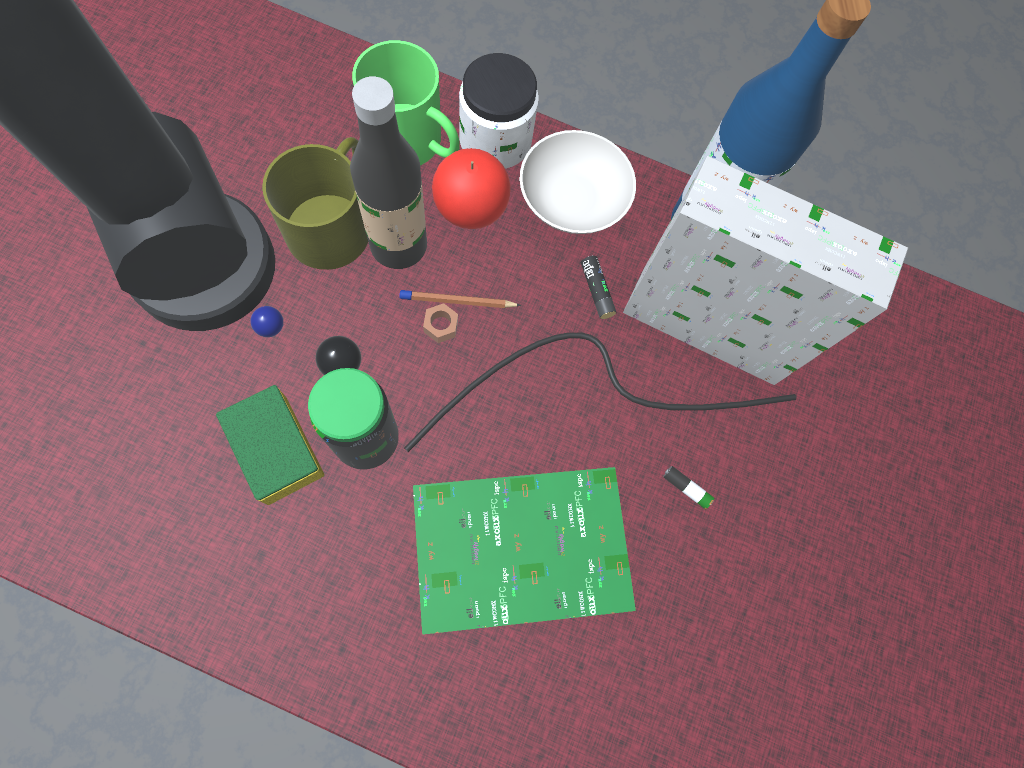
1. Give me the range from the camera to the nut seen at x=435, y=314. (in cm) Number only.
71.0
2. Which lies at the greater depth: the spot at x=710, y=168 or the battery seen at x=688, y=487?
battery seen at x=688, y=487
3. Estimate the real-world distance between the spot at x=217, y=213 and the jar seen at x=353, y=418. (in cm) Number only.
20.7
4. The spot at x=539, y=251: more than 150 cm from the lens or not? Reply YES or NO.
NO.
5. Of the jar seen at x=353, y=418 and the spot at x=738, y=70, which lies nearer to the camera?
jar seen at x=353, y=418
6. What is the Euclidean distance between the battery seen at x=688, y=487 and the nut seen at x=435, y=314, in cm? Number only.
30.0
